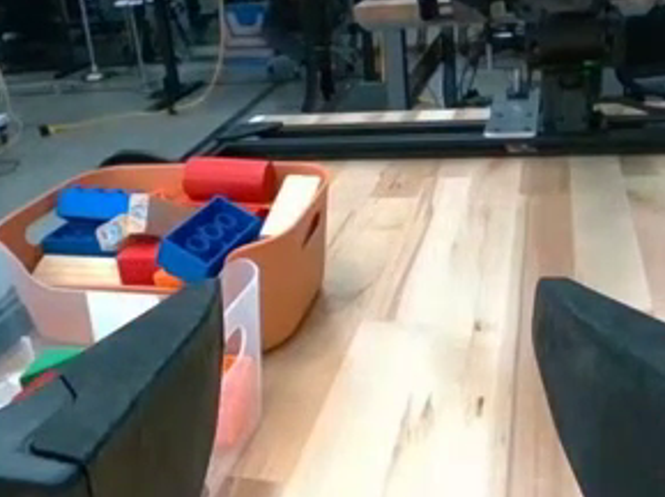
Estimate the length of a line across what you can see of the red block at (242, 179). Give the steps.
Physical span ≈ 6.8 cm
Opposite edges: (185, 176), (277, 182)
Span in the image = sqrt((277 - 185)^2 + (182 - 176)^2) = 92 px
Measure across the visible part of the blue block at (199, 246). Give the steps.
Physical span ≈ 5.9 cm
Opposite edges: (172, 272), (241, 208)
Span in the image = sqrt((241 - 172)^2 + (272 - 208)^2) = 94 px
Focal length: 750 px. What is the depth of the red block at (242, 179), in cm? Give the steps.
Distance from the camera = focal length * physical span / span in the image = 750 * 6.8 / 92 = 55.4 cm
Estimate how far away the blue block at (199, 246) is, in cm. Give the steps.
Distance from the camera = focal length * physical span / span in the image = 750 * 5.9 / 94 = 47.1 cm
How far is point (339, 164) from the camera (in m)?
0.721
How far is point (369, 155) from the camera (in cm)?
73.4
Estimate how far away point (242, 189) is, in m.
0.517
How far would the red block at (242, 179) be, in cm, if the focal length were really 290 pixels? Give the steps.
Distance from the camera = focal length * physical span / span in the image = 290 * 6.8 / 92 = 21.4 cm
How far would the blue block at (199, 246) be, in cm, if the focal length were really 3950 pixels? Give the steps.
Distance from the camera = focal length * physical span / span in the image = 3950 * 5.9 / 94 = 247.9 cm
